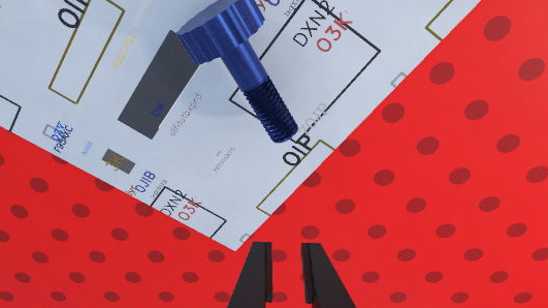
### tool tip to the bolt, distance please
roughly 0.126 meters

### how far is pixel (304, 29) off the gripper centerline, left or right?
0.017 meters right

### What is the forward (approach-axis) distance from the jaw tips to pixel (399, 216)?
roughly 0.150 meters

